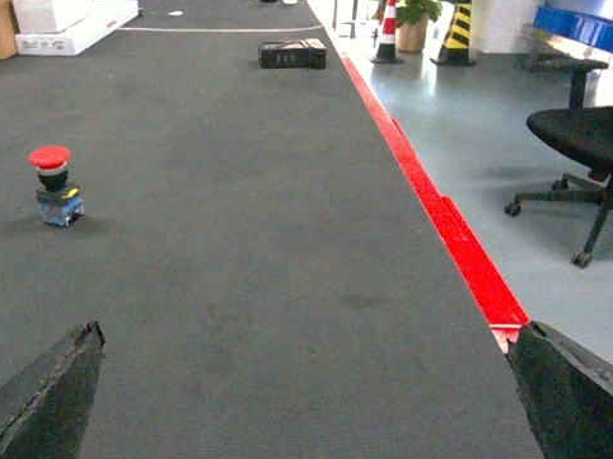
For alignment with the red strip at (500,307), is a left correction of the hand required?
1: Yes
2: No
2
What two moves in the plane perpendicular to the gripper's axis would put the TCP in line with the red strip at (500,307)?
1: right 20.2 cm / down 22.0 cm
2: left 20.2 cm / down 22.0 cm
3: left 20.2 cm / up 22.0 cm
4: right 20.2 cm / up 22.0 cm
1
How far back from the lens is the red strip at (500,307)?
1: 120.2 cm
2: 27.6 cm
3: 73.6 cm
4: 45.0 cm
4
